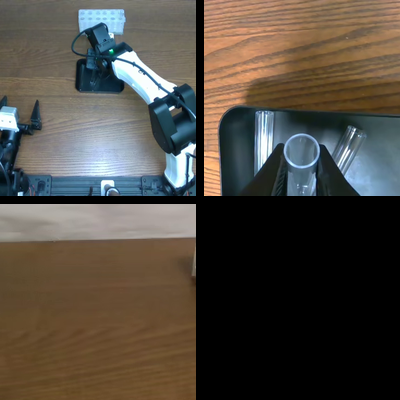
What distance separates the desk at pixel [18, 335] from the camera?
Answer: 41.0cm
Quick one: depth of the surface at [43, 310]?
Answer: 45.3cm
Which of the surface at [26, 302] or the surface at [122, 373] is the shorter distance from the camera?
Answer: The surface at [122, 373]
